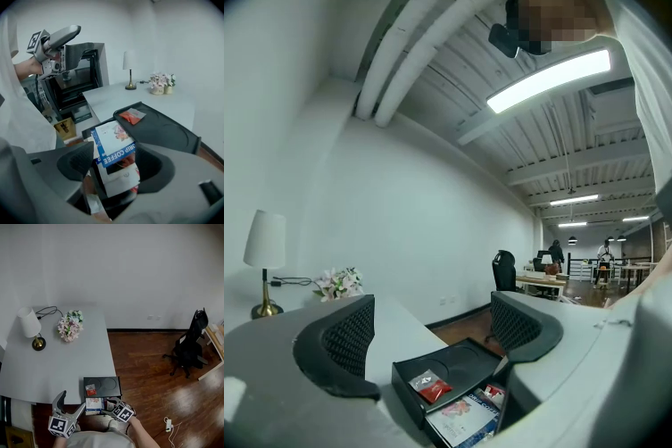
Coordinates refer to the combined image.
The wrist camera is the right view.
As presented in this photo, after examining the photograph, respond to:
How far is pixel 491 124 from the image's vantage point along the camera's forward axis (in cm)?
137.8

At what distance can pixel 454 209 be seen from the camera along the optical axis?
174.2 centimetres

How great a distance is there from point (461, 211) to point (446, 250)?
57.8 centimetres

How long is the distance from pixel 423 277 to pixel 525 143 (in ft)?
8.109

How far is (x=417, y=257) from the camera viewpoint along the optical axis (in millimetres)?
1340

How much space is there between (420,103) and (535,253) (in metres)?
4.674

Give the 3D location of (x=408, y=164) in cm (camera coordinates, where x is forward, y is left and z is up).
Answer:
(134.2, 41.8, 64.9)

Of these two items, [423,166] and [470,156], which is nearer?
[423,166]

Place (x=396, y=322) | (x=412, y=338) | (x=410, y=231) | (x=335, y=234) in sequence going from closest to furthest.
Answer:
(x=412, y=338) < (x=396, y=322) < (x=335, y=234) < (x=410, y=231)

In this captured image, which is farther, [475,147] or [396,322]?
[475,147]

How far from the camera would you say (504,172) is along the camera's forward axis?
2708 mm

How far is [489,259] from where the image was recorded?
219.8 centimetres

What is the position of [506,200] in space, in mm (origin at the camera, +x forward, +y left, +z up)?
(2760, -1237, 493)

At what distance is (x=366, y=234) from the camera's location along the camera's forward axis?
1.029 meters

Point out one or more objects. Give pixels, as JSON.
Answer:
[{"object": "small packets", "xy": [465, 415]}]

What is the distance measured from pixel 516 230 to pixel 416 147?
2716 millimetres

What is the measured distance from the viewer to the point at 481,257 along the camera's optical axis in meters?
2.056

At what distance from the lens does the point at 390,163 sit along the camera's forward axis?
1.210m
